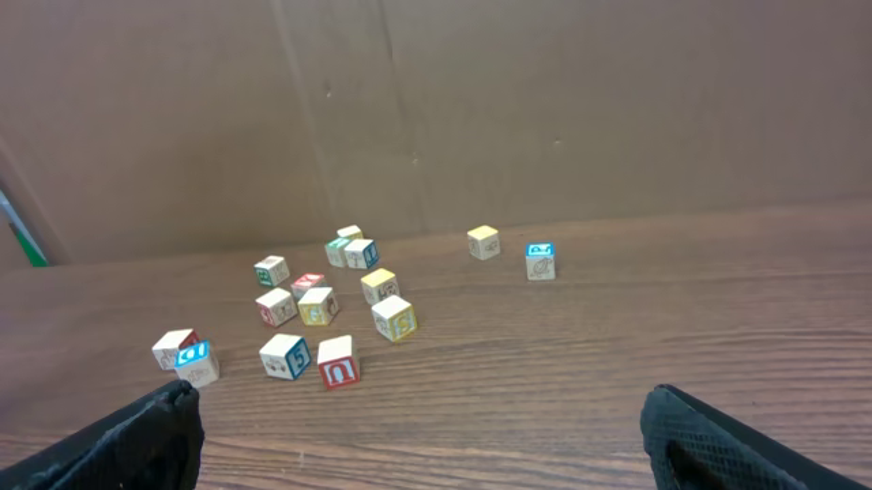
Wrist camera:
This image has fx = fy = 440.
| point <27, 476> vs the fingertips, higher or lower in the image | Lower. |
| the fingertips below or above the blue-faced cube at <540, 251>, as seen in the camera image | Below. |
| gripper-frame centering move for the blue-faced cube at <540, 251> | Right: 0.11 m; down: 0.14 m. |
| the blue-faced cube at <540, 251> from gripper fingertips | 0.40 m. |
